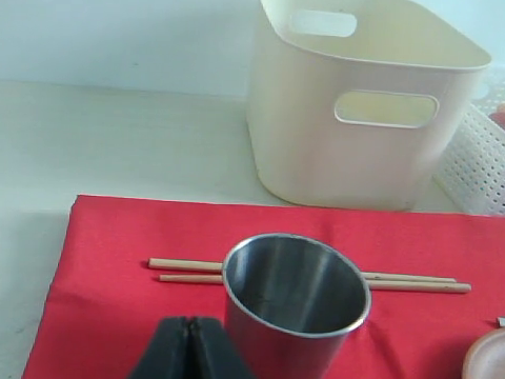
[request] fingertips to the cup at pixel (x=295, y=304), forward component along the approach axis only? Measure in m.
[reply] about 0.175 m
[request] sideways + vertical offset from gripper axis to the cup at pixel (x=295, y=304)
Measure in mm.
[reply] right by 63 mm, down by 88 mm
